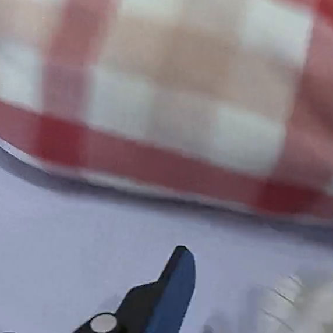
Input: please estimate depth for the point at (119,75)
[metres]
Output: ~0.181 m
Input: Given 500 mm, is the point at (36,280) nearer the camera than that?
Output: yes
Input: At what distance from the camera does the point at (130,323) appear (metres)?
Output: ~0.084 m
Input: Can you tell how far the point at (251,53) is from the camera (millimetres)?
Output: ~168 mm
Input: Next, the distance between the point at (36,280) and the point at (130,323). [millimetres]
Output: ~139 mm
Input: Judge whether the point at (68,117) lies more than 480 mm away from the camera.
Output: no
